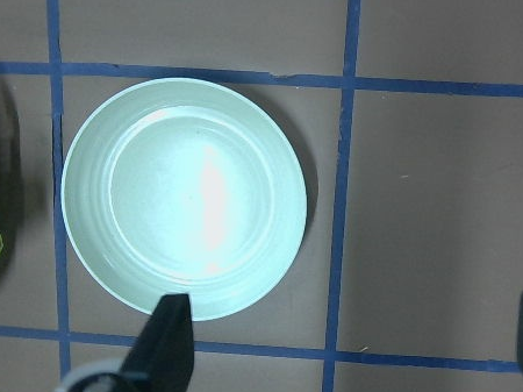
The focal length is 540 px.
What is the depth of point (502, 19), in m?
0.416
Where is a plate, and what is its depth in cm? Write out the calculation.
Location: (184, 198)
Endpoints: (62, 181), (306, 215)
Span in pixels = √((306 - 62)² + (215 - 181)²) = 246 px
Real span ≈ 19.5 cm
Depth = focal length · real span / span in pixels = 540 · 19.5 / 246 = 42.8 cm
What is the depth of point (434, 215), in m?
0.448
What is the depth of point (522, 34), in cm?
41.7
